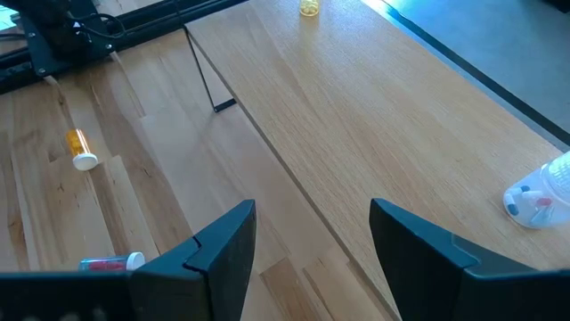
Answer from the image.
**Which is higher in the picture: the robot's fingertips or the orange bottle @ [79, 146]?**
the orange bottle @ [79, 146]

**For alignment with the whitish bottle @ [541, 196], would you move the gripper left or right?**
right

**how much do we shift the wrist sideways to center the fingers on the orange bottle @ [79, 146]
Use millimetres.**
left: 299 millimetres

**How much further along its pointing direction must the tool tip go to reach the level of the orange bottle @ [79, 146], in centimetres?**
27.4 centimetres

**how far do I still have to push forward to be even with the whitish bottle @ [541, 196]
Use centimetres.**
6.9 centimetres

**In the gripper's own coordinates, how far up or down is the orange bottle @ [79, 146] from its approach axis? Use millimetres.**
down: 64 millimetres

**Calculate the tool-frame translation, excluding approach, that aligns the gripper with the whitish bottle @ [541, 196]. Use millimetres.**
right: 151 millimetres, down: 31 millimetres

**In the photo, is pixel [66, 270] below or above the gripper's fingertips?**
below

